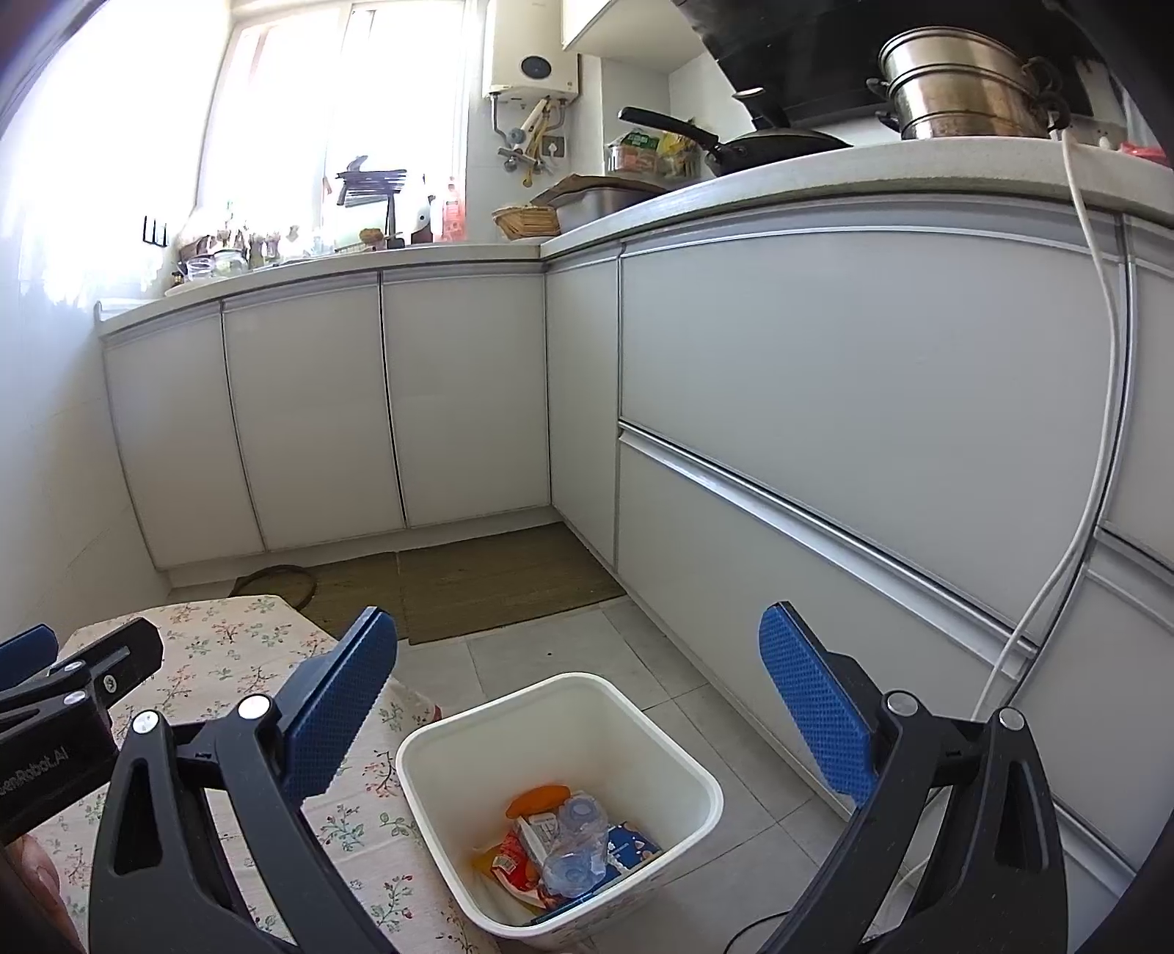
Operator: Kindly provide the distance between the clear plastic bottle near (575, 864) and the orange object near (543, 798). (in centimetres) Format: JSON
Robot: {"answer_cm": 10.8}
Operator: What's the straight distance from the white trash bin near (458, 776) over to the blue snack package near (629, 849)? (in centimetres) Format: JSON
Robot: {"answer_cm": 19.8}
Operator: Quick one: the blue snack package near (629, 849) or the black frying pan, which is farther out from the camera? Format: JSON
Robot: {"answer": "black frying pan"}
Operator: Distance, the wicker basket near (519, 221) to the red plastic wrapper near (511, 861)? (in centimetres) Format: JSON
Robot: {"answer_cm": 128.0}
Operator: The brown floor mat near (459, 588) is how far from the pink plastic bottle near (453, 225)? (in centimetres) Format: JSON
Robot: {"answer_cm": 122.8}
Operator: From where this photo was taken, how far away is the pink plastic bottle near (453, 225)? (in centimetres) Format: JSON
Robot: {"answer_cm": 137.6}
